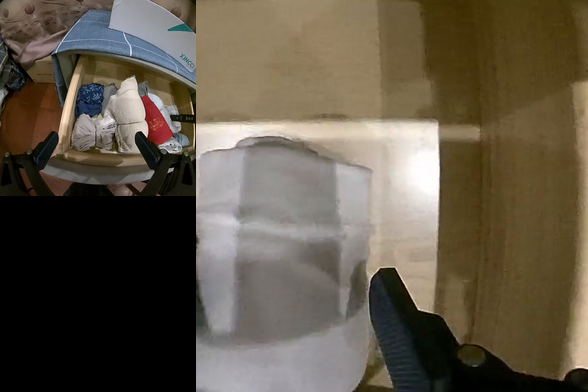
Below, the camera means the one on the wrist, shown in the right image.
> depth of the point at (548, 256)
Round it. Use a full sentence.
From the look of it, the point at (548, 256) is 13 cm from the camera.
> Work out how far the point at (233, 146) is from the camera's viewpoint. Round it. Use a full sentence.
The camera is separated from the point at (233, 146) by 15 cm.
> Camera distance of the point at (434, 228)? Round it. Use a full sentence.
Measured from the camera, the point at (434, 228) is 17 cm away.
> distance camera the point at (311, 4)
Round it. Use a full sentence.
Looking through the camera, the point at (311, 4) is about 16 cm away.
